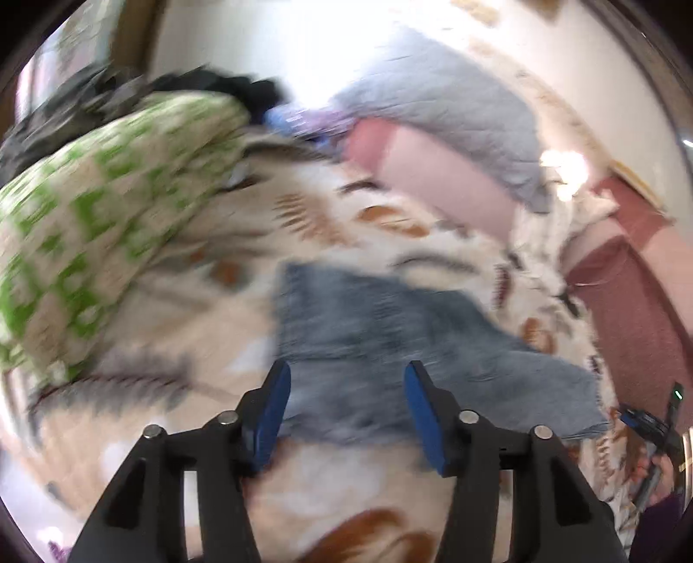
Is it more than 30 in from the camera to the spot at (226,253)? Answer yes or no.
Answer:
No
What's the camera's distance to the spot at (236,127), in inches? Digits only.
Answer:
13.7
So how far away from us is the spot at (367,474) in this picture, in inches? Digits only.
Answer:
8.2
